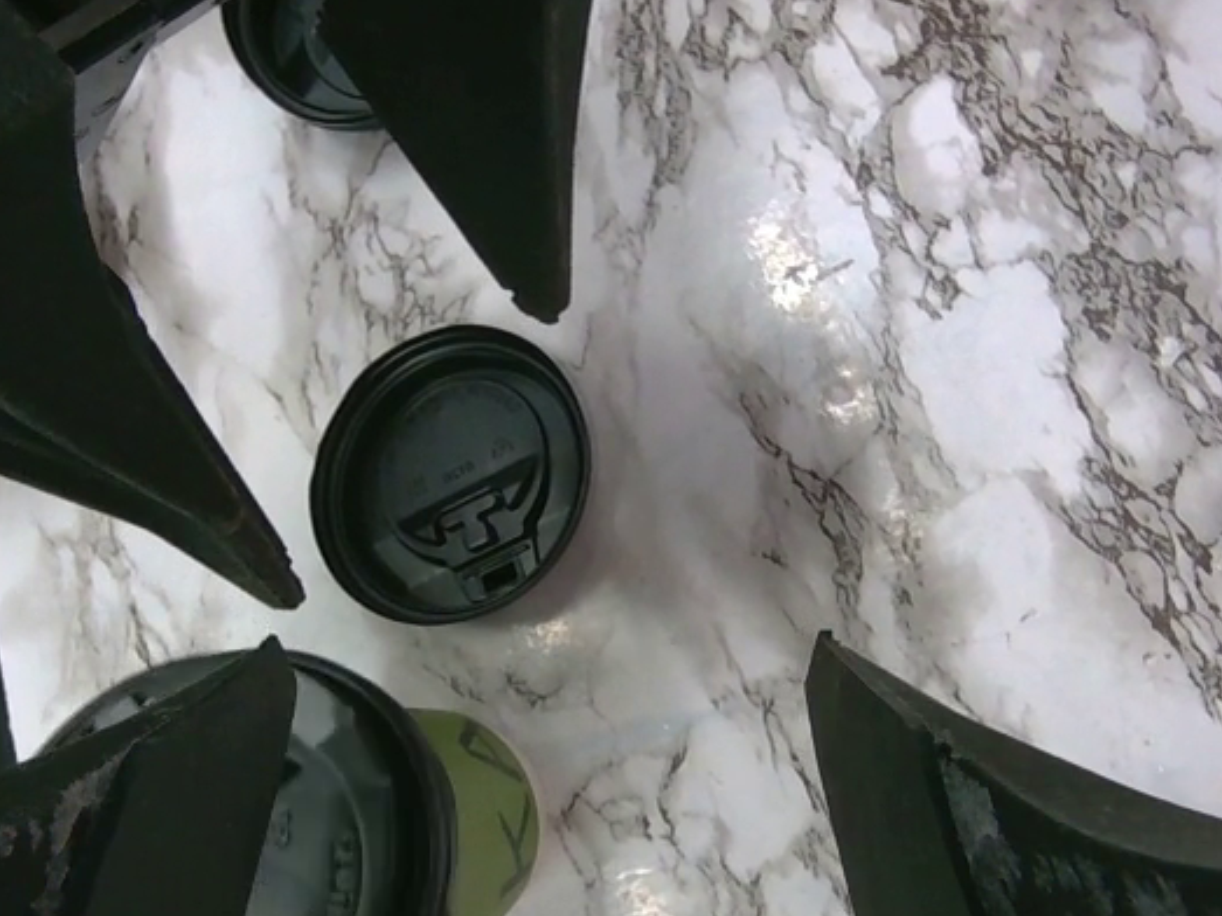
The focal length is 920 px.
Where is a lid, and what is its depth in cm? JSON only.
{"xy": [449, 477], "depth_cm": 28.5}
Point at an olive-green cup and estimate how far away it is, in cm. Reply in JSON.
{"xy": [403, 840], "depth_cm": 16.4}
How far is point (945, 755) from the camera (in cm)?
9.7
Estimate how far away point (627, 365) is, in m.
0.28
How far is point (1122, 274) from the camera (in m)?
0.24
